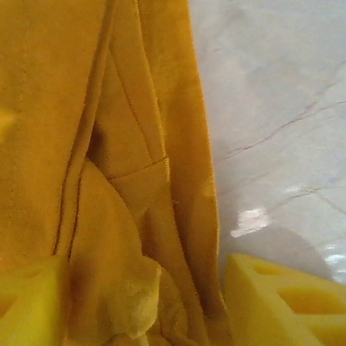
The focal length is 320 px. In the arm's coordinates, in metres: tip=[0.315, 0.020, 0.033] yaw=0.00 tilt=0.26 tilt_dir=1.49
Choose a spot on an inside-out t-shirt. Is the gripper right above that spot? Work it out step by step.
Inside-out t-shirt: at (7, 117)
Going straight down, the gripper lands at: (147, 271)
Error right in the picture ~ -0.042 m
Error up in the picture ~ 0.043 m
Picture right, in the arm's axes = (cos(yaw), sin(yaw)) = (cos(0.00), sin(0.00)) = (1.000, 0.000)
Picture up, in the arm's axes = (-sin(yaw), cos(yaw)) = (0.000, 1.000)
Move = error right * picture right + error up * picture up = -0.042 * (1.000, 0.000) + 0.043 * (0.000, 1.000) = (-0.042, 0.043) m
New position = tip + move = (0.315, 0.020) + (-0.042, 0.043) = (0.273, 0.063) m
Length of the move = sqrt((-0.042)**2 + 0.043**2) = 0.060 m
Lined up (within 0.02 m)? 0.060 >= 0.02, so no
